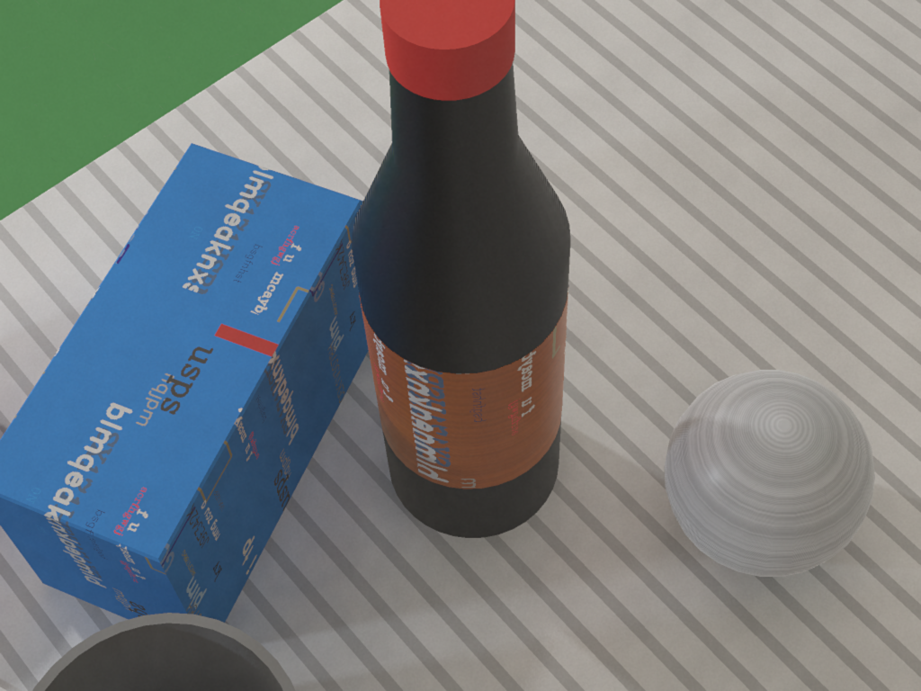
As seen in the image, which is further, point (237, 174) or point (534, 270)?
point (237, 174)

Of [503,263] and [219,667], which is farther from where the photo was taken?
[219,667]

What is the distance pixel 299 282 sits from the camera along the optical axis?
1.561 ft

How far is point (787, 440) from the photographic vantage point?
0.457 metres

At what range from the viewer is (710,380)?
0.544 metres

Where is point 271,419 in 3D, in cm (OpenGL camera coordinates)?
(-6.0, -2.4, -47.9)

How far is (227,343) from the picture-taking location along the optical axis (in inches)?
18.33

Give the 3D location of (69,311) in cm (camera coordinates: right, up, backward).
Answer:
(-14.7, 1.3, -56.8)

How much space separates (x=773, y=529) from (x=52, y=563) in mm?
228

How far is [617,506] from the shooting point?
52.1cm

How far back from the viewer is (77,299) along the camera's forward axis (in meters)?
0.571

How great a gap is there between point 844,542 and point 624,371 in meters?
0.110

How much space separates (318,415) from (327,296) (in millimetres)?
53

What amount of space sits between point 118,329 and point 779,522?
212mm

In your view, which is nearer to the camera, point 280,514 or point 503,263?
point 503,263

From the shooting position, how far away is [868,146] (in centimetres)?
59.5

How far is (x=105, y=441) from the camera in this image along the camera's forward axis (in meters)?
0.450
